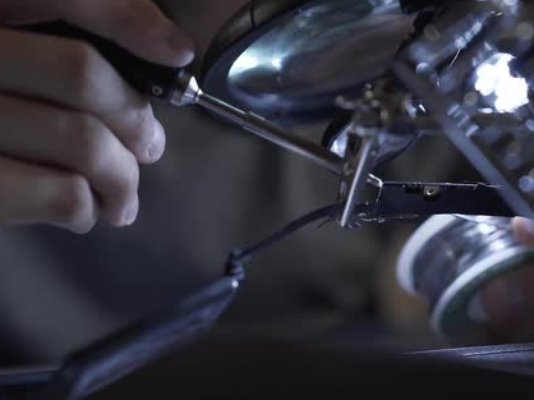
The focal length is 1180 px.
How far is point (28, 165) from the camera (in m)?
0.503
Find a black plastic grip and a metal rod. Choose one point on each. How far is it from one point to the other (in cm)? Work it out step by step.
Black plastic grip: at (122, 61), depth: about 48.7 cm
Metal rod: at (272, 133), depth: about 46.6 cm
Difference in the image plane: about 7.0 cm
Depth difference = 48.7 - 46.6 = 2.1 cm
Straight-line distance = sqrt(difference in the image plane^2 + depth difference^2) = sqrt(7.0^2 + 2.1^2) = 7.3 cm
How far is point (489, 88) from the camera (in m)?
0.482
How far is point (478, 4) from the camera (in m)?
0.436
